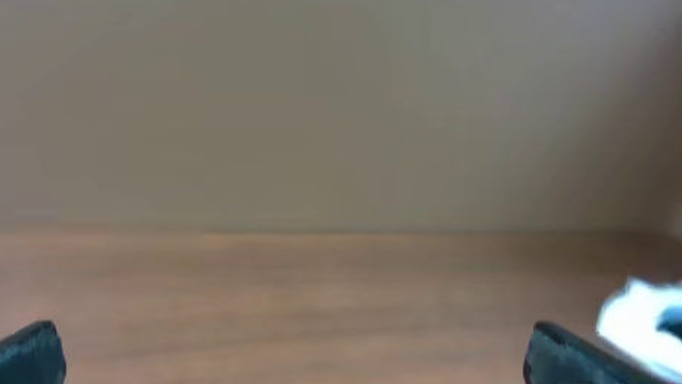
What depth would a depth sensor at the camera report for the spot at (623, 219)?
94.5 centimeters

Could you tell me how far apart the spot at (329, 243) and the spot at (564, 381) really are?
60.8 centimeters

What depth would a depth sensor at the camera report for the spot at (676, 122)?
87.3 centimeters

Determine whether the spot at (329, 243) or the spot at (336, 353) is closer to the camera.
the spot at (336, 353)

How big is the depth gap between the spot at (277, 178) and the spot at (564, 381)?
57.0 centimeters

